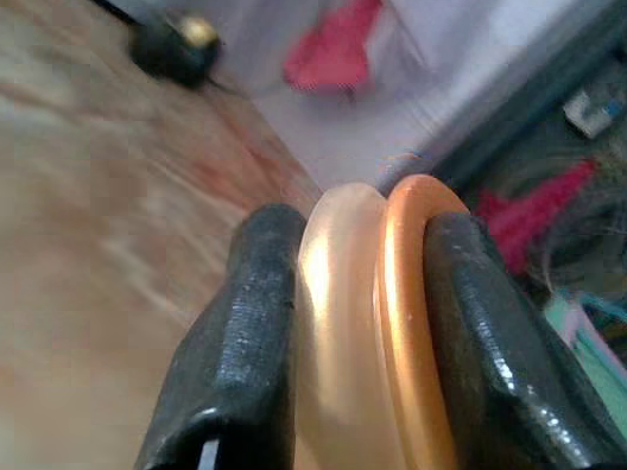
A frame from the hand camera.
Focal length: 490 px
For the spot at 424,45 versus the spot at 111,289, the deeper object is the spot at 424,45.
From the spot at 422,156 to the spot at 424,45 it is 15.8 cm.
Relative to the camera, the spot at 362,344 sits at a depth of 7.6 cm.
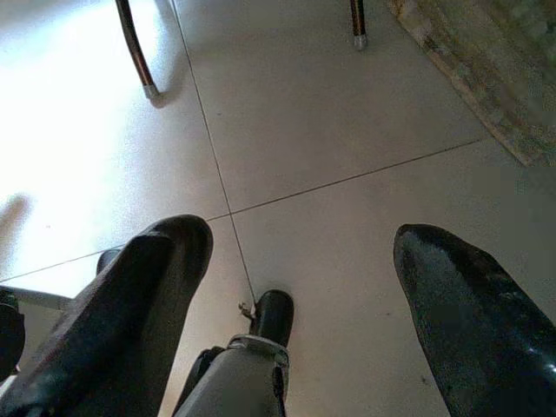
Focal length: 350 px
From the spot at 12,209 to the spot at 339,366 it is 65.6 cm.
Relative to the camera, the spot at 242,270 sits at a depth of 61.6 cm.
